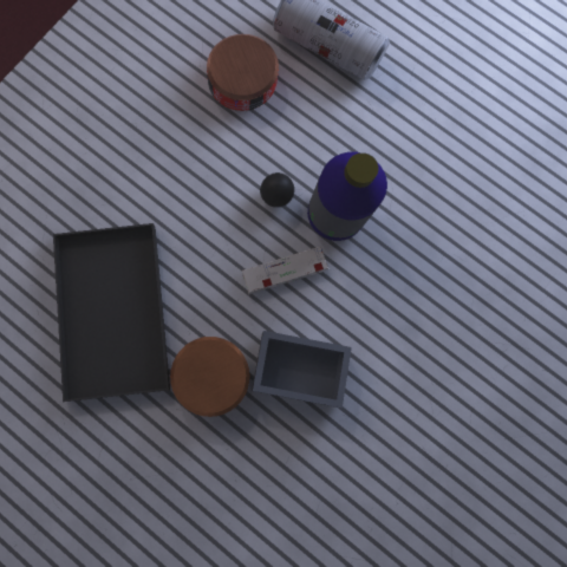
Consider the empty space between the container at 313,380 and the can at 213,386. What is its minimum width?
0.5 centimetres.
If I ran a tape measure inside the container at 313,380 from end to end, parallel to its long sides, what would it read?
8.1 centimetres.
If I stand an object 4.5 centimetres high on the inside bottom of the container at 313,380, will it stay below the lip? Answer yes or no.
No.
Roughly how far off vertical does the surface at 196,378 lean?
90°.
